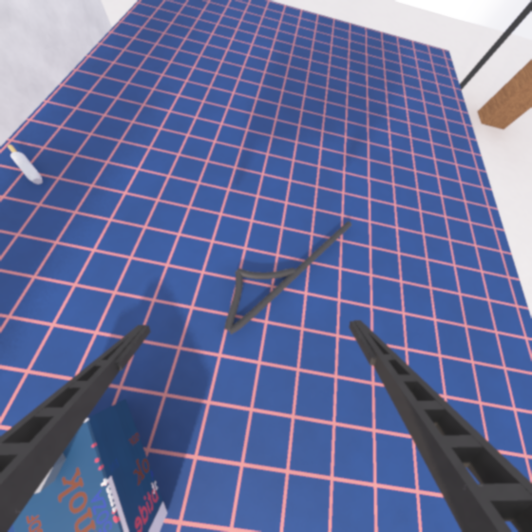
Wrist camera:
Question: Report the spot at pixel [475, 404]'s offset above or below the gripper's aim line in the gripper's frame.
Options: 119 mm up | 119 mm down
Answer: 119 mm down

Question: Self-check: in my camera frame, up or down to aim at the box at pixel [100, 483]?
Options: up | down
Answer: down

Question: Does the plug lie closer than 200 mm to the tips of the claw?
Options: Yes | No
Answer: No

Question: does the spot at pixel [185, 201] fall within 100 mm of gripper tips
Options: No | Yes
Answer: No

Question: how far left or right do the fingers have to go to be in line with the box
Options: 79 mm right | 79 mm left
Answer: 79 mm left

Question: Distance the end effector must still advance to draw even with the spot at pixel [475, 404]?
Options: 33 mm | 71 mm | 7 mm | 15 mm
Answer: 33 mm

Question: Estimate the vertical offset, in the tool frame, from the end-effector axis to the spot at pixel [207, 113].
Options: 150 mm down | 150 mm up
Answer: 150 mm up

Question: gripper pushed 620 mm where it points... still short of the spot at pixel [207, 113]?
Options: No | Yes
Answer: No

